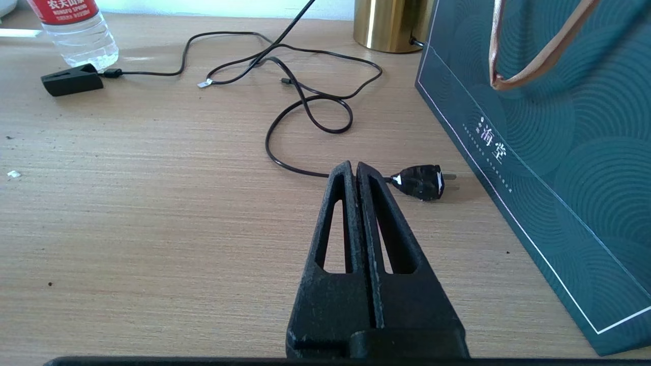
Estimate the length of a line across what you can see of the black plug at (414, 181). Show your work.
Real size ≈ 2.9 cm
Edge pixels: (413, 165), (416, 198)
Size in pixels = √((416 - 413)² + (198 - 165)²) = 33 px
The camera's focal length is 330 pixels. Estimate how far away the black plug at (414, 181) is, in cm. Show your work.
Depth = focal length · real size / size in pixels = 330 · 2.9 / 33 = 29.0 cm
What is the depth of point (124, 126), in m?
0.364
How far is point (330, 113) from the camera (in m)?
0.385
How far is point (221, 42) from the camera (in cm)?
50.0
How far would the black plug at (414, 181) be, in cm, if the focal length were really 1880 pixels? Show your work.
Depth = focal length · real size / size in pixels = 1880 · 2.9 / 33 = 165.2 cm
